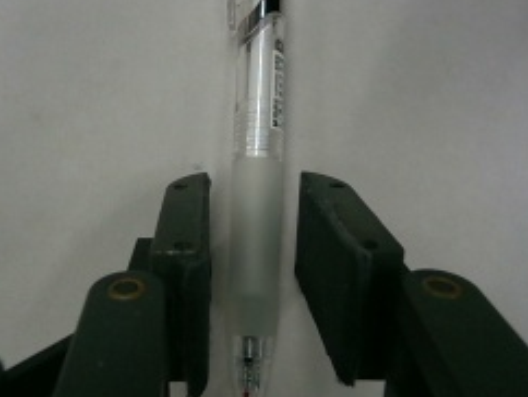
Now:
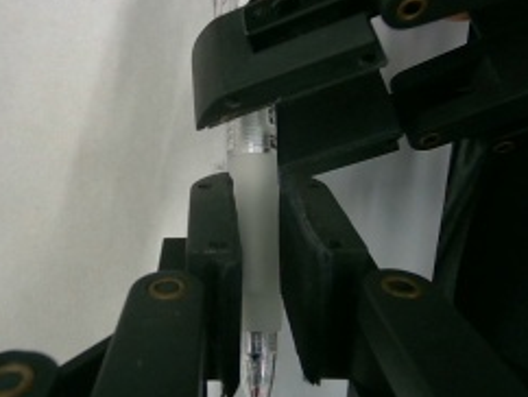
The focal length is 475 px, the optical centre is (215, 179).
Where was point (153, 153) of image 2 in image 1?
hidden
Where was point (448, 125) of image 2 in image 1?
moved
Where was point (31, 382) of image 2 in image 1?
on the gripper
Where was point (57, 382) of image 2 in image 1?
on the gripper
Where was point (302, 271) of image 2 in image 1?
on the gripper
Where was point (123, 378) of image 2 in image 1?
on the gripper
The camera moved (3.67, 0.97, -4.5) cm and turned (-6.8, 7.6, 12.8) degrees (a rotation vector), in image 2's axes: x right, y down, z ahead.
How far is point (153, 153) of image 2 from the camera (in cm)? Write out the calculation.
In image 1: hidden, so can't triangulate
Estimated depth ~ 16.1 cm
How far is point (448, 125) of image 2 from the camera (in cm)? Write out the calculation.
In image 1: it moved, so can't triangulate
Estimated depth ~ 11.8 cm
